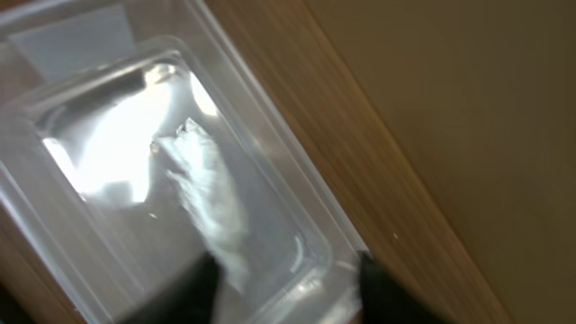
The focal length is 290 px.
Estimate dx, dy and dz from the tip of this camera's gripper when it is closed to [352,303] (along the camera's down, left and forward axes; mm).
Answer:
(81, -53, 142)

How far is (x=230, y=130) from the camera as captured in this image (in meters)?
0.333

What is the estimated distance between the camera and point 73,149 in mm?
282

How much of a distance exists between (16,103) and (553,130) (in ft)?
1.601

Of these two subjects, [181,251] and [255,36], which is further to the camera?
[255,36]

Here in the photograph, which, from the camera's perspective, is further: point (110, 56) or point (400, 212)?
point (400, 212)

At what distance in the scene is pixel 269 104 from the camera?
1.175 feet

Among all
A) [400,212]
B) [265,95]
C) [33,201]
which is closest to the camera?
[33,201]

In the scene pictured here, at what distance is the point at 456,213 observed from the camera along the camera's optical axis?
392 mm

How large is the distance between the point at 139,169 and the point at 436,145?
13.35 inches

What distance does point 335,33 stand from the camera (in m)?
0.385

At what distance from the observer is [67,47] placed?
0.784ft

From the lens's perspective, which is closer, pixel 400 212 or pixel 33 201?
pixel 33 201

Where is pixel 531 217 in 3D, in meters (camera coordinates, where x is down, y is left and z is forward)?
(0.059, -0.260, 0.309)

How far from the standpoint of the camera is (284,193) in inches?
13.39

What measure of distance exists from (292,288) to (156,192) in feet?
0.585

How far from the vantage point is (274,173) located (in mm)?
341

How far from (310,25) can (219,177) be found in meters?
0.243

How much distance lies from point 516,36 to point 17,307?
468 millimetres

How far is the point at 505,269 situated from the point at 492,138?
0.200m

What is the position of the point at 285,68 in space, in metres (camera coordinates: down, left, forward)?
(-0.121, 0.004, 0.376)

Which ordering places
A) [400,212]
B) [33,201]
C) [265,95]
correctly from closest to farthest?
[33,201], [265,95], [400,212]

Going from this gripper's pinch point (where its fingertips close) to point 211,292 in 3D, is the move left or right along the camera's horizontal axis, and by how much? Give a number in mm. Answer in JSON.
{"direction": "left", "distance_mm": 22}

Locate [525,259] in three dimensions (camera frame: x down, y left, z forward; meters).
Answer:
(0.116, -0.282, 0.345)

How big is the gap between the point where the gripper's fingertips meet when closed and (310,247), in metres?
0.251

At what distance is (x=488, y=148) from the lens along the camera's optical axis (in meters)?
0.304

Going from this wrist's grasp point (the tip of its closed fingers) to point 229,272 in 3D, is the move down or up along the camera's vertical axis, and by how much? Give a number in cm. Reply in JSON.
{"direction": "down", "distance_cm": 8.2}
